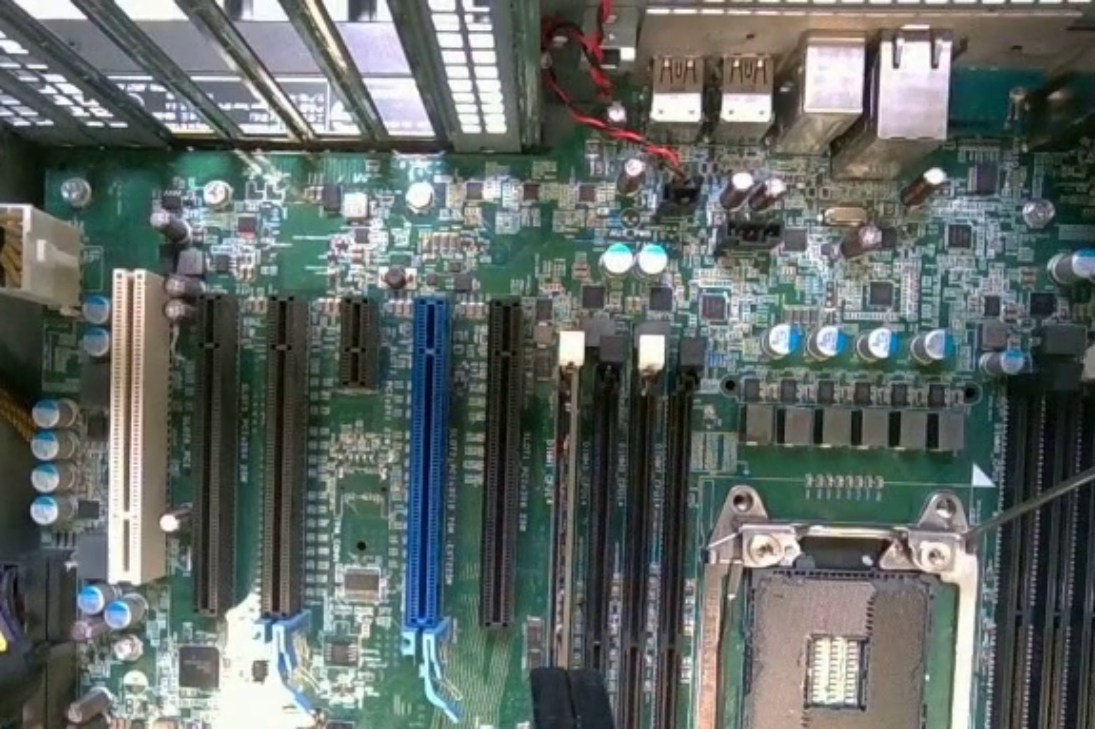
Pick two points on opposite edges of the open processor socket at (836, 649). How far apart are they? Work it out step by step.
Actual span ≈ 7.7 cm
Endpoints: (700, 646), (974, 654)
Span in pixels = √((974 − 700)² + (654 − 646)²) = 274 px
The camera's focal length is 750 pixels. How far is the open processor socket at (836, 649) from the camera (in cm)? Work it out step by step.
Distance from the camera = focal length × actual span ÷ span in pixels = 750 × 7.7 ÷ 274 = 21.1 cm
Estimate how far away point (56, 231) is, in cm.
20.3
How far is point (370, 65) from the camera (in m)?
0.168
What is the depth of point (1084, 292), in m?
0.204
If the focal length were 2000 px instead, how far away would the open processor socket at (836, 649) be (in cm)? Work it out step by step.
Distance from the camera = focal length × actual span ÷ span in pixels = 2000 × 7.7 ÷ 274 = 56.2 cm
